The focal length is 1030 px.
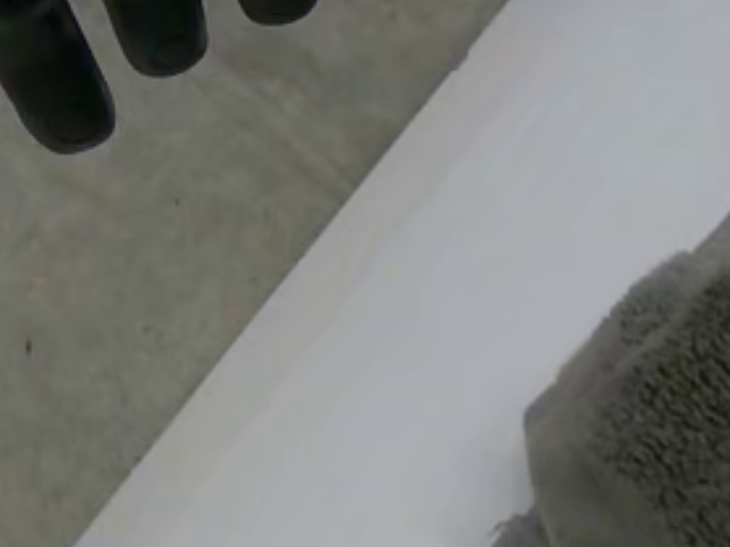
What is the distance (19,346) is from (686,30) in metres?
0.455

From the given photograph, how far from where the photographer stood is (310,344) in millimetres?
544

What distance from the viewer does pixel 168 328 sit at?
694 millimetres

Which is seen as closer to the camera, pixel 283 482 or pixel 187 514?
pixel 283 482

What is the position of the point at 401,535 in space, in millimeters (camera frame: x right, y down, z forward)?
(12, 82, 318)

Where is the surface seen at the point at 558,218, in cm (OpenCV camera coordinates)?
(7.3, -2.0, 38.6)

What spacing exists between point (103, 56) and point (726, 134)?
0.447m

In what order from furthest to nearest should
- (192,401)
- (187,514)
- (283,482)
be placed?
(192,401), (187,514), (283,482)

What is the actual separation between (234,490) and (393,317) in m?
0.111

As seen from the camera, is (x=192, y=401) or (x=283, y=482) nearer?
(x=283, y=482)

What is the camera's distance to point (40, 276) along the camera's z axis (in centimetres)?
66.9

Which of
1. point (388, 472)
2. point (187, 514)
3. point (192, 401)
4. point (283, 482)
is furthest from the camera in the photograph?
point (192, 401)

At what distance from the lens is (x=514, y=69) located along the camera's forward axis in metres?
0.586

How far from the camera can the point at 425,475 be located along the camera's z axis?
1.094ft

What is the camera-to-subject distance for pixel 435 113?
67.2 cm

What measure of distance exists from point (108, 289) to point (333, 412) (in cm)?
28.7

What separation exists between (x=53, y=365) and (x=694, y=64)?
17.96 inches

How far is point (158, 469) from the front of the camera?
0.630m

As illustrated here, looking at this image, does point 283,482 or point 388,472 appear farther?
point 283,482

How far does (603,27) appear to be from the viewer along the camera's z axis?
504mm

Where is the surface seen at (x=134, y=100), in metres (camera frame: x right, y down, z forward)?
(-0.142, -0.107, 0.675)

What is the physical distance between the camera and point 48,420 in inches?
26.67

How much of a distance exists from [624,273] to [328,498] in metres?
0.144
